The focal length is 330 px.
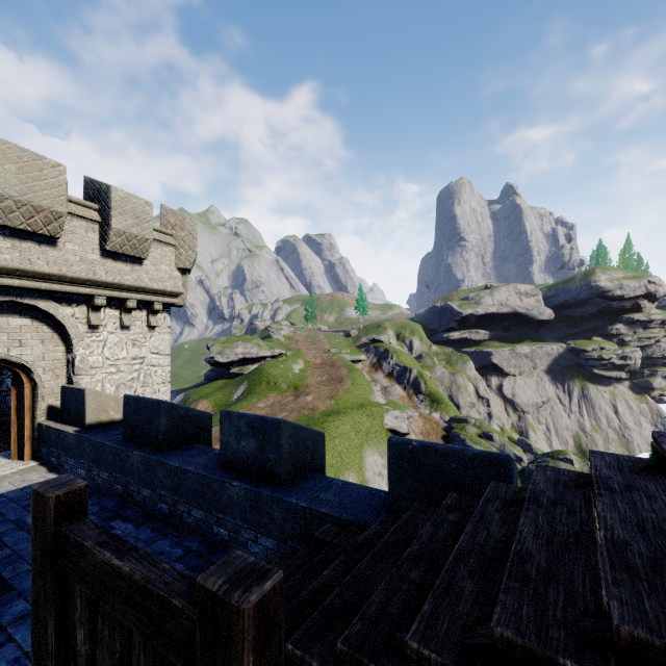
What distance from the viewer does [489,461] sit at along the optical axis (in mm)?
3490

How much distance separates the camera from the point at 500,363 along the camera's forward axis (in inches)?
2616

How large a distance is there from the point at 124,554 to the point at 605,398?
83536 millimetres

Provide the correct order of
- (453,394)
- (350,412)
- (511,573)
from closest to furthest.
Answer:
1. (511,573)
2. (350,412)
3. (453,394)

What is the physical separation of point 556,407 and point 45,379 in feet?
251

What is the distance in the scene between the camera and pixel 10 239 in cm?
768

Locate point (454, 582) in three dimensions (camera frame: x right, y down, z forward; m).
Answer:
(0.61, 1.25, 1.66)

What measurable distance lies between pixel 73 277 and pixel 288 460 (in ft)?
26.5

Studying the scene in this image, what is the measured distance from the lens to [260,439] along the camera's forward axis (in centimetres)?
512

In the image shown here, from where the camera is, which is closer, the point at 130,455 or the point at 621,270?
the point at 130,455

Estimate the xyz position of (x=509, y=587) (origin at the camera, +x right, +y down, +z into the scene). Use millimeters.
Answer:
(713, 1029, 1347)

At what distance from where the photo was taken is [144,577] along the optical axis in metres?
0.91

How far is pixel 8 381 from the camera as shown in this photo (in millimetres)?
13102

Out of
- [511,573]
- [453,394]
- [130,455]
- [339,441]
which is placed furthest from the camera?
[453,394]

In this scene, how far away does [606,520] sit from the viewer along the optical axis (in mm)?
1508

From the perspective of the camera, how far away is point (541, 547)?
5.23 ft

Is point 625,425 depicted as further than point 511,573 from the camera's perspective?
Yes

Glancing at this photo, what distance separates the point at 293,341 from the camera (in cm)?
7038

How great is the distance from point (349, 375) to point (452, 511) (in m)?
45.8

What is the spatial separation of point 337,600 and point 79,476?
321 inches

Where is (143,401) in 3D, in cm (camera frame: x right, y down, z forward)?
(-384, 138, 673)

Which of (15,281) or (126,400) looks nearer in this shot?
(126,400)

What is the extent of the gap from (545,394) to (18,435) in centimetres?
7505
